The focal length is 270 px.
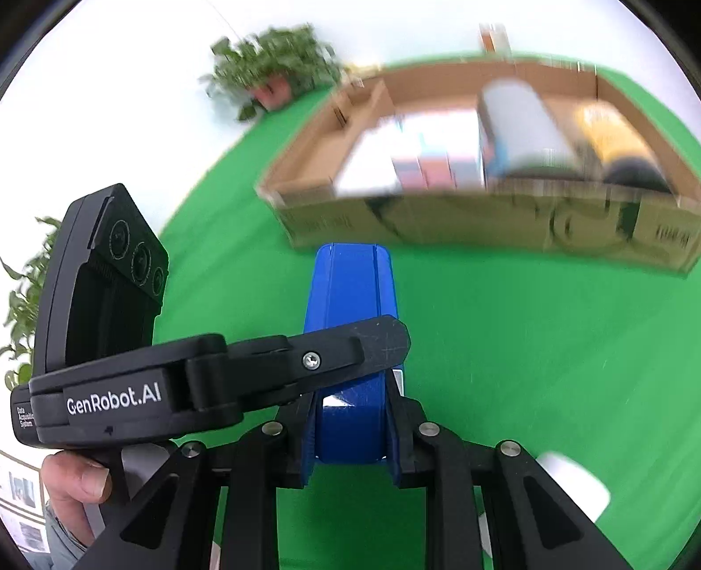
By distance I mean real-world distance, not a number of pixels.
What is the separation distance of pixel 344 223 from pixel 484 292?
13.0cm

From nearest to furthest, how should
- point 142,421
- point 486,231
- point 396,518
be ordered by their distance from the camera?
point 142,421, point 396,518, point 486,231

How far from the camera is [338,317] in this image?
0.13 m

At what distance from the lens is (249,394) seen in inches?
2.38

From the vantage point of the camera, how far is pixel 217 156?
2.705 feet

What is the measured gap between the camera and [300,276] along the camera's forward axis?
10.91 inches

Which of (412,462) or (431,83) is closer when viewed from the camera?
(412,462)

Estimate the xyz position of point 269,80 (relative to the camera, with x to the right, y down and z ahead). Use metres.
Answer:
(-0.280, -0.713, 0.728)

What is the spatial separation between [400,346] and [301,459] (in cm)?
5.5

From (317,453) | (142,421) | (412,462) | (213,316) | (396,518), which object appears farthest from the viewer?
(213,316)

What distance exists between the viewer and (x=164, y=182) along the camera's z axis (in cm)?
68.0

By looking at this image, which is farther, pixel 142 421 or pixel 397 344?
pixel 397 344

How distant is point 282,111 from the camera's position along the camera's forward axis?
2.672 feet

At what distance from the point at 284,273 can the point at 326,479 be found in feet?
0.68

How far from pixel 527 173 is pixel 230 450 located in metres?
0.21

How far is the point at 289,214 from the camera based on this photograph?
0.25 m

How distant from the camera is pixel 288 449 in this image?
0.235 ft

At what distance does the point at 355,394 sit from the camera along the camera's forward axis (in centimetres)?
10.0

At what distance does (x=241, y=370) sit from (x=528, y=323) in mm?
170

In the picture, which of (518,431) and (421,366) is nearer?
(518,431)

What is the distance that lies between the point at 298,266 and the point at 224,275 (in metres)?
0.14

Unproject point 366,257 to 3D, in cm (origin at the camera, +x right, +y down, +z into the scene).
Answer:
(0.9, -1.5, 15.2)

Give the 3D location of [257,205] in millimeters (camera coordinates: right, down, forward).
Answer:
(-153, -132, 425)
